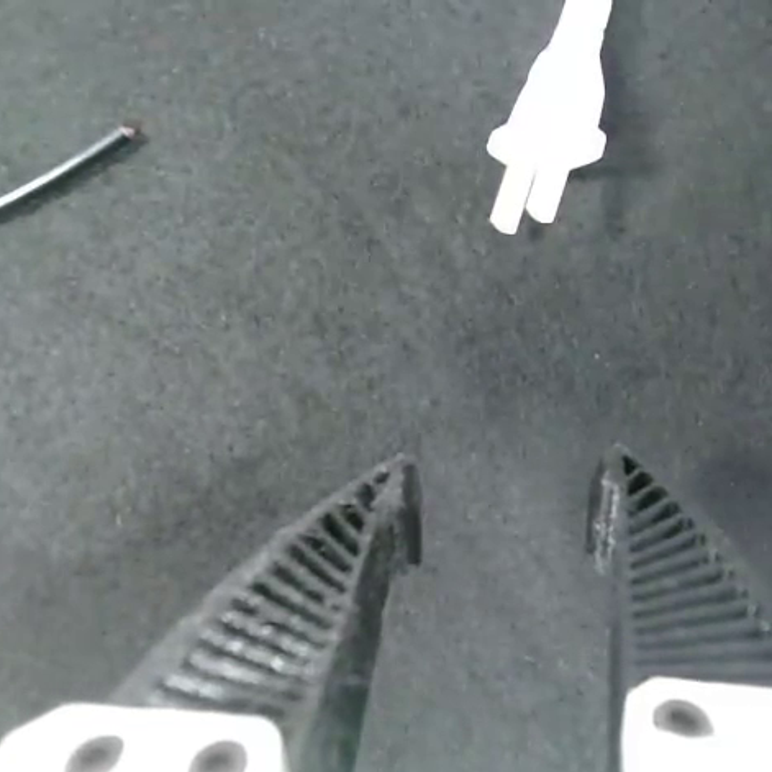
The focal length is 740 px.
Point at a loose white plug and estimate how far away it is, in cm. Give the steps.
Position in the image: (549, 125)
Edge pixels: (519, 95), (605, 143)
Size in the image = sqrt((605 - 519)^2 + (143 - 95)^2) = 98 px
Actual size ≈ 1.9 cm
Depth = focal length * actual size / size in the image = 740 * 1.9 / 98 = 14.3 cm
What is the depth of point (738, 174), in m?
0.145
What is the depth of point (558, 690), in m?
0.148
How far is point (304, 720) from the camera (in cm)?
7.7
